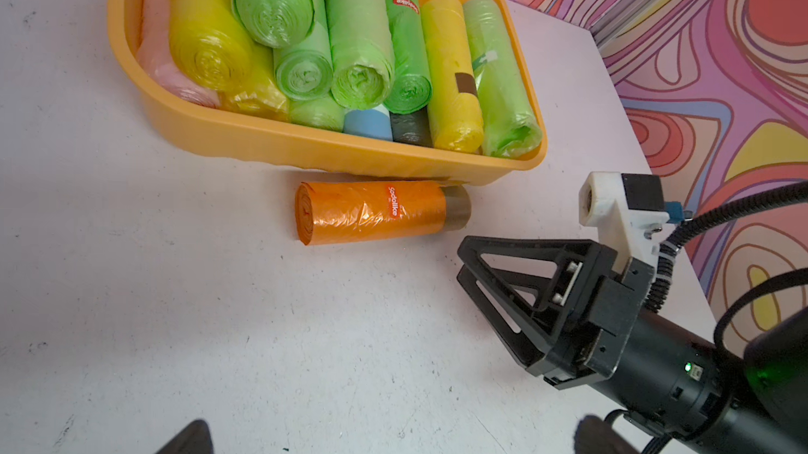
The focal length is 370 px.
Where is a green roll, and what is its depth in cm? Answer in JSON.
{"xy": [510, 126], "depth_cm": 31.6}
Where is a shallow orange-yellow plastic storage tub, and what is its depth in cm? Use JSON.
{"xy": [208, 131], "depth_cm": 22.0}
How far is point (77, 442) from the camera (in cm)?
18.7
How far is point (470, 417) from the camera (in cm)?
30.1
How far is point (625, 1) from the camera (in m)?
0.67
